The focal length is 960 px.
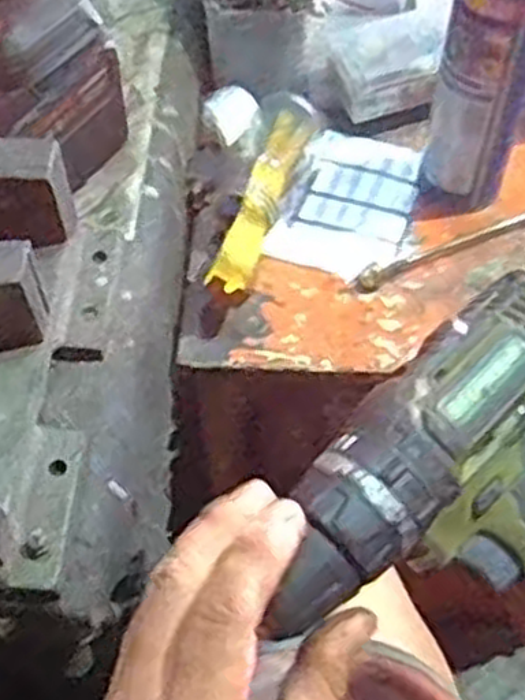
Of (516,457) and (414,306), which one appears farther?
(414,306)

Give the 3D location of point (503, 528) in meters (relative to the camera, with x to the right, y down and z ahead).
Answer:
(0.093, 0.069, 0.373)

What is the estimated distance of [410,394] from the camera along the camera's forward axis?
370 mm

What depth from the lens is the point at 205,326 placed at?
714 mm

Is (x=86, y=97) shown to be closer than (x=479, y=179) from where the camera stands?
Yes

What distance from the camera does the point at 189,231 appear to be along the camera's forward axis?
0.744 meters

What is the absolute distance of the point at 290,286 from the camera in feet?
2.377

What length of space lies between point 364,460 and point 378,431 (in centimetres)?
1.3

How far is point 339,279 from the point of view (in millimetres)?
724

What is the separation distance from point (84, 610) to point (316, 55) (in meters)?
0.492

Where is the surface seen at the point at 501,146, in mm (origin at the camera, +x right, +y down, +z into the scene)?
(168, -143, 701)

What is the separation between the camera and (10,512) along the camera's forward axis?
0.510m

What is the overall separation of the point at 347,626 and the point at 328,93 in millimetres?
556

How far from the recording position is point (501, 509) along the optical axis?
1.225 ft

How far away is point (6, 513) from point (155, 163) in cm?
31.1

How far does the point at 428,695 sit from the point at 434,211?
1.241 ft

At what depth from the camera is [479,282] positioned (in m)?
0.726

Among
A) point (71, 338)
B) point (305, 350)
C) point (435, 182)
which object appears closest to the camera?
point (71, 338)

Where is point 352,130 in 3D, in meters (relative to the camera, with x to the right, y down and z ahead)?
(0.073, -0.180, 0.811)

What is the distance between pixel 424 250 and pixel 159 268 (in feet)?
0.669

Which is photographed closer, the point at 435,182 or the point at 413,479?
the point at 413,479

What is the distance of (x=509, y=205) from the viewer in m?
0.766

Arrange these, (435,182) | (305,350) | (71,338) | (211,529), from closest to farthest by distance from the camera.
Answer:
1. (211,529)
2. (71,338)
3. (305,350)
4. (435,182)
